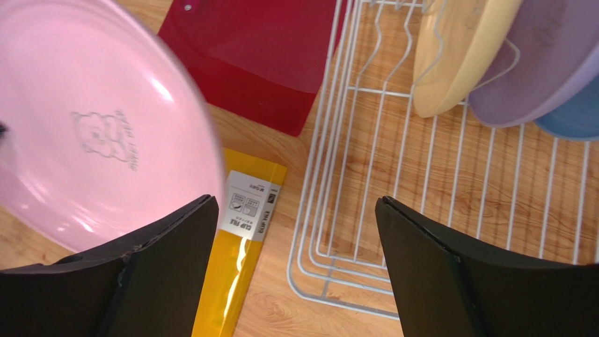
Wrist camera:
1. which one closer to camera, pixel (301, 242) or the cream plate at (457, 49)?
the cream plate at (457, 49)
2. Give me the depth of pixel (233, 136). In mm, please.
approx. 390 millimeters
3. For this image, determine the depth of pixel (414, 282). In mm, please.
approx. 100 millimeters
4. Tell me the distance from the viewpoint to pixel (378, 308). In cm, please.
approx. 33.8 centimeters
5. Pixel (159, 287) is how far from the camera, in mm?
approx. 90 millimeters
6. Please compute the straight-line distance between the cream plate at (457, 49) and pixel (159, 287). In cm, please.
approx. 23.4 centimeters
